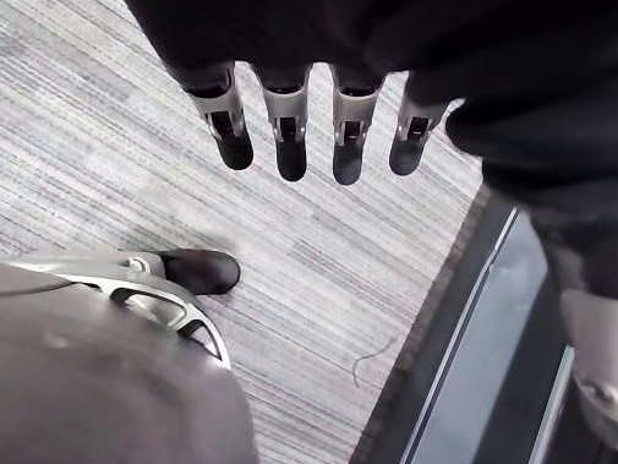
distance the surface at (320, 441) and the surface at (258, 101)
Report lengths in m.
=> 0.533 meters
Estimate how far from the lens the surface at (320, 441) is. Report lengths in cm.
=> 56.0 centimeters
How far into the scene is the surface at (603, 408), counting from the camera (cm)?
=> 8.6 centimeters
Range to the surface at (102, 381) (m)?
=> 0.114 meters
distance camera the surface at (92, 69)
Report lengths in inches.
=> 21.6 inches
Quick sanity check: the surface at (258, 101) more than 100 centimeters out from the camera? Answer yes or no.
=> no
